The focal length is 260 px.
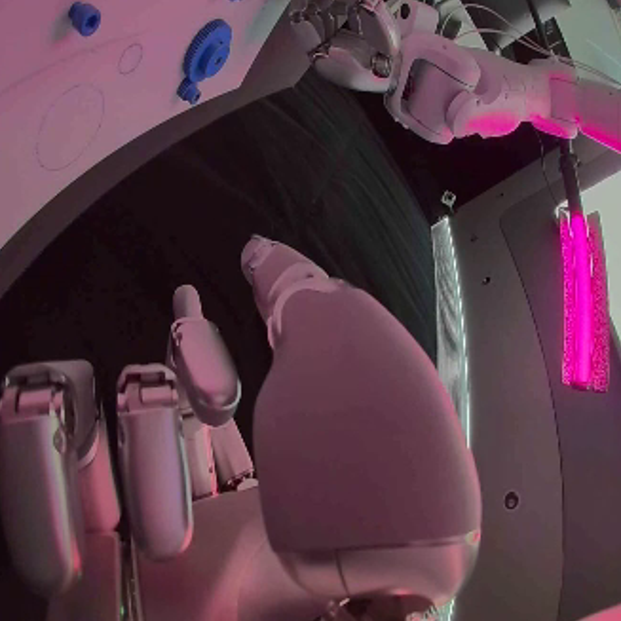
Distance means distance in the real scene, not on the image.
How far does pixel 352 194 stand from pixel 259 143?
26.81 inches

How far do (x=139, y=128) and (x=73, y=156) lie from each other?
88 mm

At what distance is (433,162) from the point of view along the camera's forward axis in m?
2.65

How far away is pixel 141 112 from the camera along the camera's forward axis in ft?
0.63

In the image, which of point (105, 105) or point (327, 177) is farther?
point (327, 177)

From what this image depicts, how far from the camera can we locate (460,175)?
2.63 m

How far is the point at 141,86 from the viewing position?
165 mm

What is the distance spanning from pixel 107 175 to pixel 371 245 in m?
1.35

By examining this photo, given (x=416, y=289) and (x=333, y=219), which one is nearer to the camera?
(x=333, y=219)

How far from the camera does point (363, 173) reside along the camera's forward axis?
1732 millimetres

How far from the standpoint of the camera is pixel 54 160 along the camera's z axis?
0.392ft

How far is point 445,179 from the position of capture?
270.0cm

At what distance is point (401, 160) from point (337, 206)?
195.6cm

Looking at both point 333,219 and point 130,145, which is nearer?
point 130,145

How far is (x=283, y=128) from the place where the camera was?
1.12 metres

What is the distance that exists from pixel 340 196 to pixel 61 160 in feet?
4.30

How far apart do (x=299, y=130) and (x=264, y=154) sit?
1.371ft

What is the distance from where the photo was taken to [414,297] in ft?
5.82

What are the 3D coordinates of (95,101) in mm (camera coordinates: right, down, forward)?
(-154, -136, 127)

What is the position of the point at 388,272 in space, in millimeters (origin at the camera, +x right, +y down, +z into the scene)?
(467, -184, 1516)

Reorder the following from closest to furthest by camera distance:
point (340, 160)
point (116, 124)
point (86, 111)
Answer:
point (86, 111) → point (116, 124) → point (340, 160)

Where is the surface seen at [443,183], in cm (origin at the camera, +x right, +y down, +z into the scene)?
(157.6, -118.7, 272.5)

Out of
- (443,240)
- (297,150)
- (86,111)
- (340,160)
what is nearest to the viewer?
(86,111)
